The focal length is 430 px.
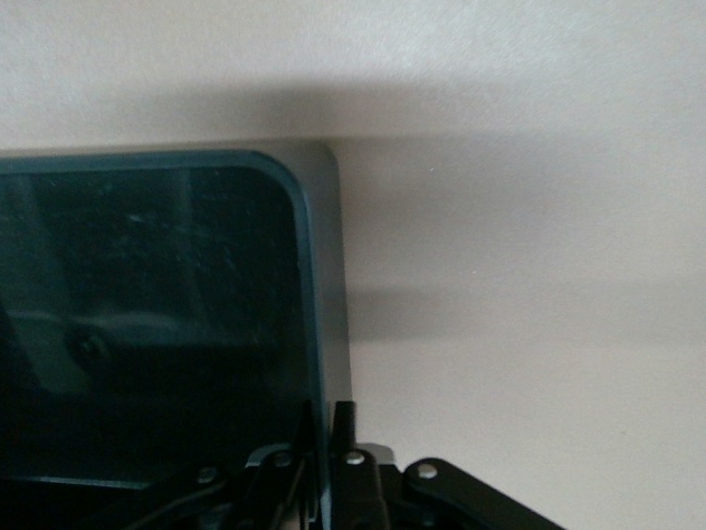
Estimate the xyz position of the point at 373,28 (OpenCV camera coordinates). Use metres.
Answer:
(0.008, -0.097, 0.177)

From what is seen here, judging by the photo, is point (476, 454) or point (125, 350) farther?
point (476, 454)

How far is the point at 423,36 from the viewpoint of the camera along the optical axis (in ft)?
0.58

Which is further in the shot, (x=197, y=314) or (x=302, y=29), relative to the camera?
(x=197, y=314)

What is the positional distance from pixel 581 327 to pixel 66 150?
0.27m

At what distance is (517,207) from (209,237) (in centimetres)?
13.9

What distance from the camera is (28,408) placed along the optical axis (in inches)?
8.68

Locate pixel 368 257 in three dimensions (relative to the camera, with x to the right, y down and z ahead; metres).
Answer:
(0.008, -0.004, 0.216)

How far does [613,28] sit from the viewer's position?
169mm

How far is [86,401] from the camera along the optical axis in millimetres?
217

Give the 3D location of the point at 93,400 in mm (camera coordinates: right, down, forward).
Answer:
(-131, 69, 217)

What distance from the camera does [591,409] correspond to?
24.0 cm

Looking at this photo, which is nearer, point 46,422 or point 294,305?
point 294,305

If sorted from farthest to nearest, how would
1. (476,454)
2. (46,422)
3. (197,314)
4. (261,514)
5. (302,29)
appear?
(476,454) → (46,422) → (197,314) → (302,29) → (261,514)

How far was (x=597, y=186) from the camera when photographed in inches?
7.60

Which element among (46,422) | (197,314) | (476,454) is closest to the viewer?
(197,314)

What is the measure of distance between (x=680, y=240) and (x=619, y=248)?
0.03m

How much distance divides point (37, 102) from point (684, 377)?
0.35 metres

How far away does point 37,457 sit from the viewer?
8.98 inches

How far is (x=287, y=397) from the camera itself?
0.697ft

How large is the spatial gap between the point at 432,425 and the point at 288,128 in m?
0.18

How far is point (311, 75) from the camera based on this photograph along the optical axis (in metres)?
0.19
